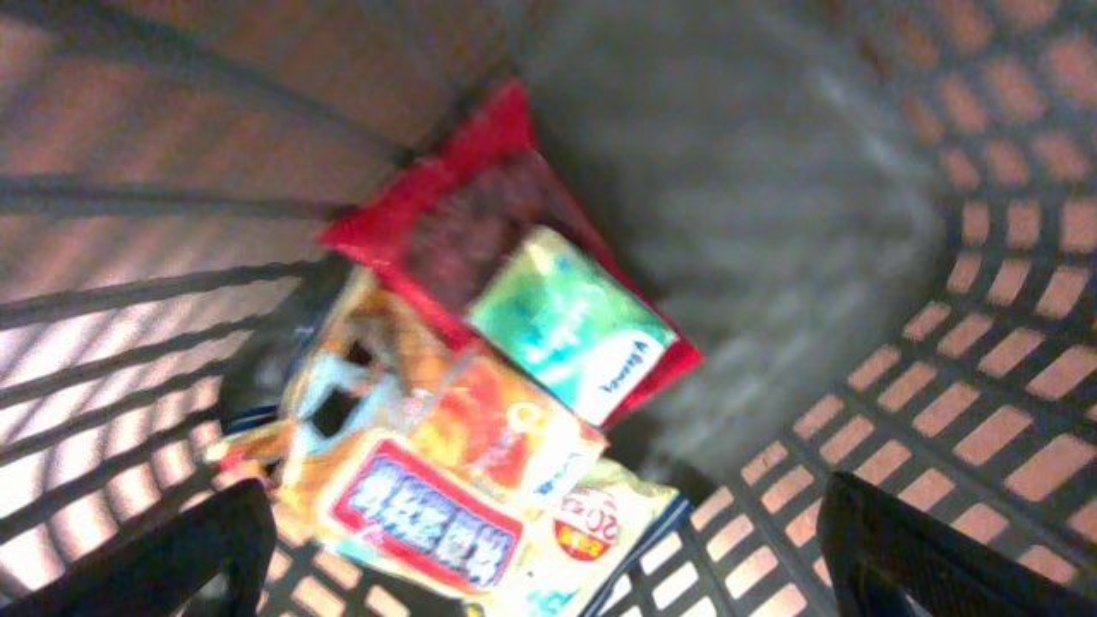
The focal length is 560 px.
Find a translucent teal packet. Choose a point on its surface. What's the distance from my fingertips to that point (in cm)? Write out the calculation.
Where the fingertips would meet: at (545, 507), depth ≈ 9.5 cm
Translucent teal packet: at (573, 328), depth ≈ 22.9 cm
Forward = object depth - fingertip depth = 22.9 - 9.5 = 13.4 cm
Right of the fingertips ≈ 1.0 cm
Down from the fingertips ≈ -2.6 cm
Total distance = sqrt(forward^2 + right^2 + down^2) = sqrt(13.4^2 + 1.0^2 + (-2.6)^2) = 13.7 cm
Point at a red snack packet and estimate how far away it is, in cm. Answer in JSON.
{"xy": [436, 233], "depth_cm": 24.2}
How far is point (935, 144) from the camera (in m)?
0.26
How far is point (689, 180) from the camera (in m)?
0.28
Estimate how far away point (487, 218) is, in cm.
24.4
